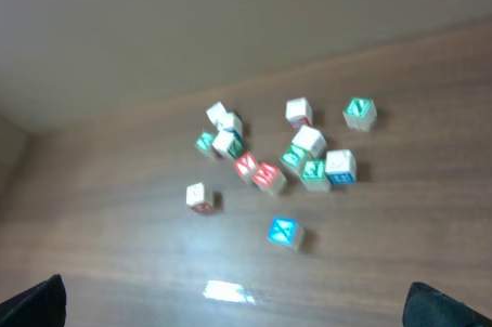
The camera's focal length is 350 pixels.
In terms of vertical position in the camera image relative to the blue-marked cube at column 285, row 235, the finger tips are further down.
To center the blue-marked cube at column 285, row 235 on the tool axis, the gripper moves 2.3 in right and 6.8 in down.
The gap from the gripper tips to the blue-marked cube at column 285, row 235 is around 13.1 in.
